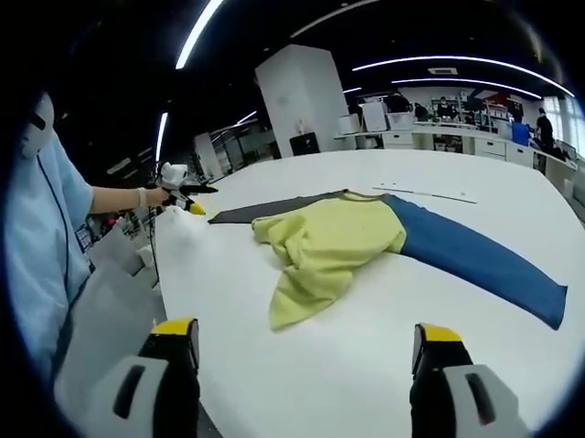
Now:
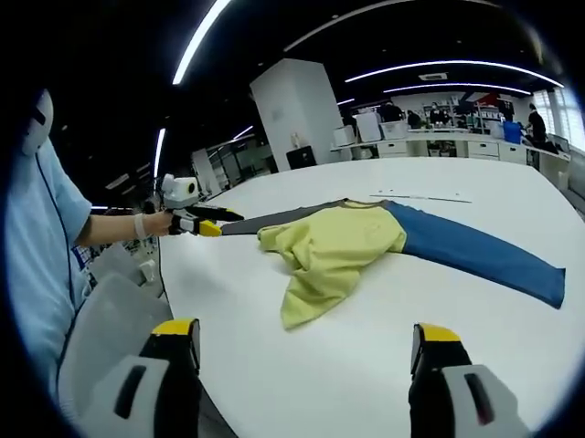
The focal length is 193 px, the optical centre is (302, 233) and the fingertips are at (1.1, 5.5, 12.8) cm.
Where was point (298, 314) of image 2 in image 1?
[286, 315]
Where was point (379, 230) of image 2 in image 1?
[378, 227]
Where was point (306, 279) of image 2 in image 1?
[297, 278]
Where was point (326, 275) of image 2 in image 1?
[318, 274]
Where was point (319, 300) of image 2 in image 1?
[308, 301]
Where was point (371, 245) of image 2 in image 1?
[368, 244]
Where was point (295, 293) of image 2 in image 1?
[284, 291]
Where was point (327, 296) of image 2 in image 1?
[317, 297]
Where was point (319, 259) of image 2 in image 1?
[311, 257]
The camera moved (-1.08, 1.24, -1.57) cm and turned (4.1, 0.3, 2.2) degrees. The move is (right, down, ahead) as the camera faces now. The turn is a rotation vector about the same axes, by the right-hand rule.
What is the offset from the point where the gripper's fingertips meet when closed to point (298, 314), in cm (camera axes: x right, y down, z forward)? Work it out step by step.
In image 1: (286, 315)
Lens distortion: small
With the camera's turn undone = (286, 315) rotated by (-4.1, -0.3, -2.2) degrees = (288, 332)
Shift in y = 332 - 314 = 18 px
Pixels from centre = 332 - 233 = 99 px
Depth = (focal length × move down - pixels from centre × move ahead) / shift = (193 × 1.24 - 99 × (-1.57)) / 18 = (239.32 - (-155.43)) / 18 = 394.75 / 18 = 21.9 cm
Right of the camera ≈ -0.4 cm
Down from the camera ≈ 9.8 cm
Offset = (right, down, depth) - fingertips = (-0.4, 9.8, 21.9) - (1.1, 5.5, 12.8) = (-1.5, 4.3, 9.1) cm
Between the fingers? no
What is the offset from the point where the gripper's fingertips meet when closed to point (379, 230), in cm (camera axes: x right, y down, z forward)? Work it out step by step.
In image 1: (378, 227)
Lens distortion: small
With the camera's turn undone = (378, 227) rotated by (-4.1, -0.3, -2.2) degrees = (377, 238)
Shift in y = 238 - 230 = 8 px, too small to triangulate
Depth ≈ 33.2 cm
Right of the camera ≈ 14.1 cm
Down from the camera ≈ -0.6 cm
Offset = (right, down, depth) - fingertips = (14.1, -0.6, 33.2) - (1.1, 5.5, 12.8) = (13.0, -6.1, 20.4) cm
Between the fingers? no
